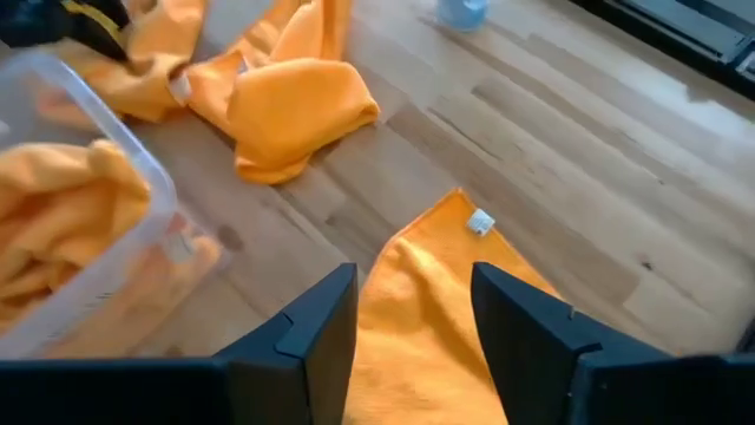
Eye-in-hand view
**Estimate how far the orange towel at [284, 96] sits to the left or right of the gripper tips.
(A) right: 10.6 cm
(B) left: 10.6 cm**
(B) left: 10.6 cm

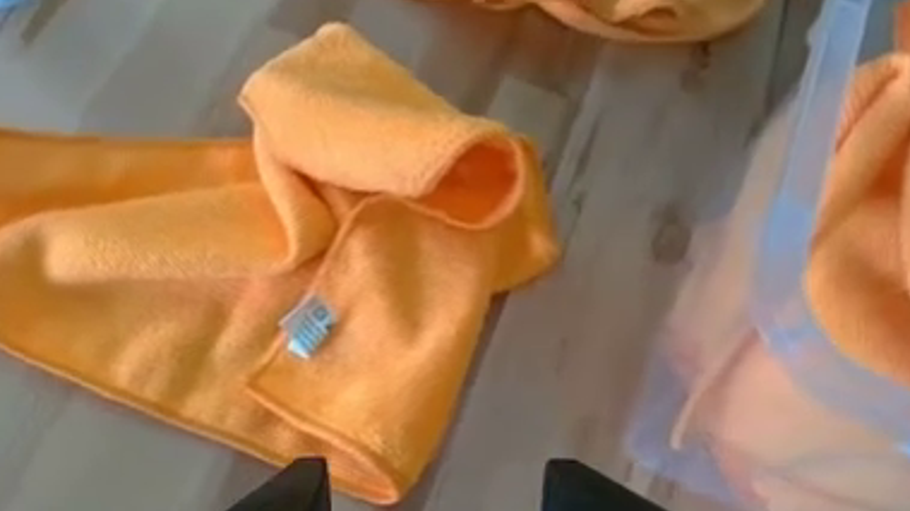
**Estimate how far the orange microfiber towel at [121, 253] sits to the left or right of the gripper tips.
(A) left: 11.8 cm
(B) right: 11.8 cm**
(A) left: 11.8 cm

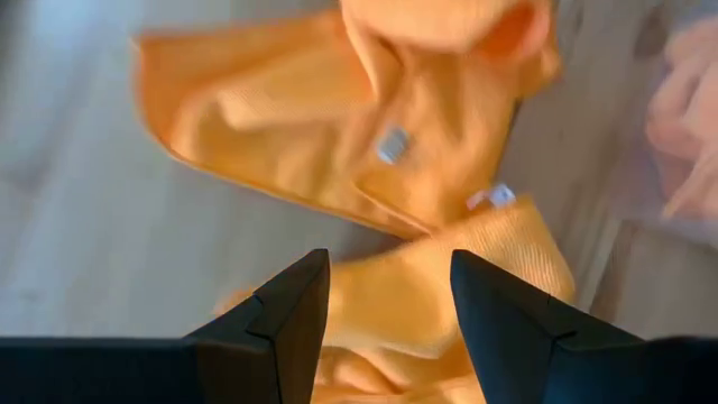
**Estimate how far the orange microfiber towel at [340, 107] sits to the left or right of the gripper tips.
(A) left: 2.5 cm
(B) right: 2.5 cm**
(A) left: 2.5 cm

